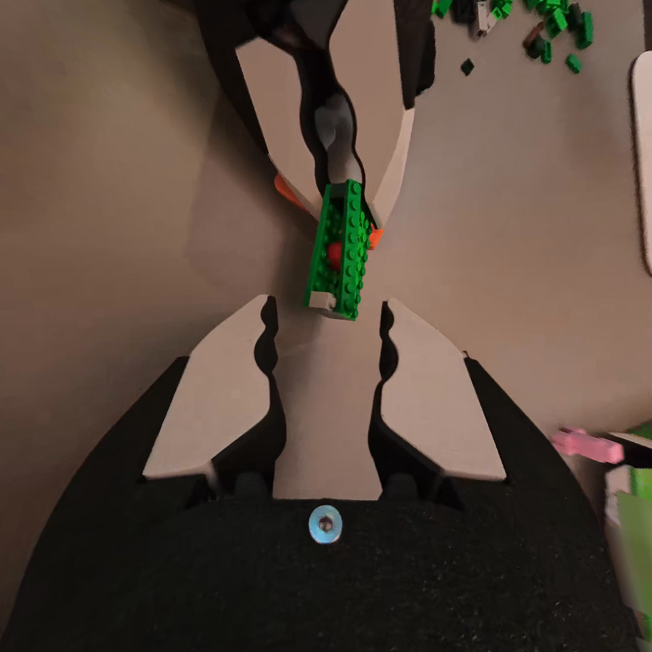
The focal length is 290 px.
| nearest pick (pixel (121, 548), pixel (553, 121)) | Pixel (121, 548) |
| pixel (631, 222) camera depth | 29.3 cm |
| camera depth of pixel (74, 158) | 14.0 cm |
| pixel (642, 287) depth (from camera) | 30.4 cm |
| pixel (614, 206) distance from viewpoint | 28.2 cm |
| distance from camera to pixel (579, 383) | 27.5 cm |
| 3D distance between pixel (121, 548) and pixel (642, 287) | 45.4 cm |
